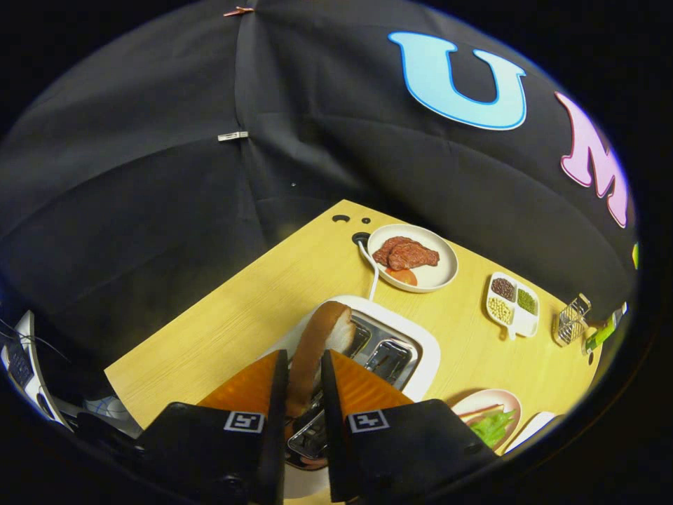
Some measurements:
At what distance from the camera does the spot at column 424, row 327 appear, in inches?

14.0 in

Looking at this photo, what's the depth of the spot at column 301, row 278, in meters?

0.429 m

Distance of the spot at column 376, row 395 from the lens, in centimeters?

8.4 cm

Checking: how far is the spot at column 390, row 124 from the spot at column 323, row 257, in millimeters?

429 mm

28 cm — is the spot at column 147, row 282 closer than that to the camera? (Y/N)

N

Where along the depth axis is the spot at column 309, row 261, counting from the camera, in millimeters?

468 mm

